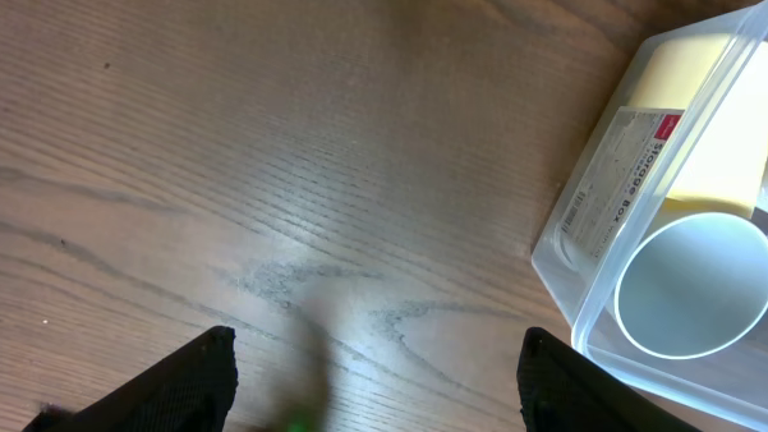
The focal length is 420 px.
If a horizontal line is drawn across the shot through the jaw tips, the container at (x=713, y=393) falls below it.
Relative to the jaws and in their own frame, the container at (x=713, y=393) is 0.175 m to the right, 0.107 m down and 0.075 m forward.
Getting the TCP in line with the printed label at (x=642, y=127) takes 0.138 m to the right and 0.015 m up.
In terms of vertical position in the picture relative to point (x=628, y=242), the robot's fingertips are further down.
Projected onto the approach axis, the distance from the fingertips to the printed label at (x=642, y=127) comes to 0.134 m.
